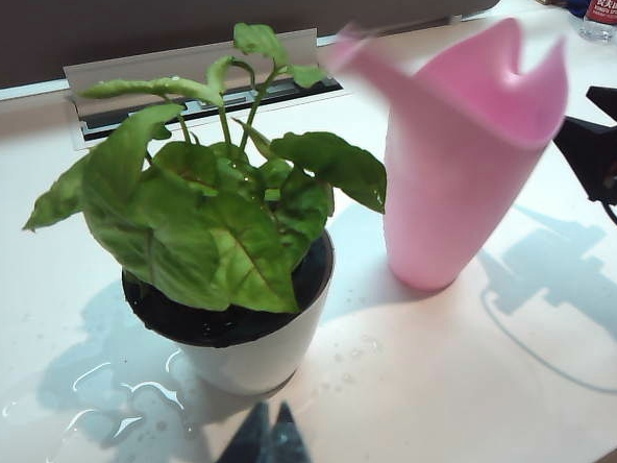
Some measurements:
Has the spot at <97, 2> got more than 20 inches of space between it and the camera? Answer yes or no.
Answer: Yes.
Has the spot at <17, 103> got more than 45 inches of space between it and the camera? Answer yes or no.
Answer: No.
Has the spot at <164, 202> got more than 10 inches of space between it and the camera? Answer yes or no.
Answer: No.
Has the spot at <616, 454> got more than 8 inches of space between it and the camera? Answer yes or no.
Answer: Yes.
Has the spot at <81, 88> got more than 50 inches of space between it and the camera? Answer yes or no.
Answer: No.
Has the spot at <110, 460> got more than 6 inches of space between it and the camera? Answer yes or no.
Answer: Yes.
